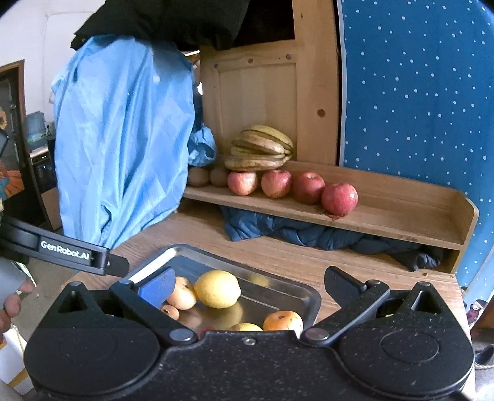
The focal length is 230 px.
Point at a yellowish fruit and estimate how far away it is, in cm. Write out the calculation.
Pixel: (216, 288)
Endpoints: (197, 296), (238, 282)
Size in the image = √((238 − 197)² + (296 − 282)²) = 43 px
Real size ≈ 6.1 cm
Depth = focal length × real size ÷ size in the image = 230 × 6.1 ÷ 43 = 32.6 cm
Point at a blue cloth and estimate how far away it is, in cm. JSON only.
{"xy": [124, 105], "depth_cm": 39.3}
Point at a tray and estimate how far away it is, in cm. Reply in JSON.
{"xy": [266, 293], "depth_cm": 34.5}
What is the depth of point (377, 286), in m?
0.082
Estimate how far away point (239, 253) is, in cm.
44.4
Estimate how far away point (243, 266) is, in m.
0.383
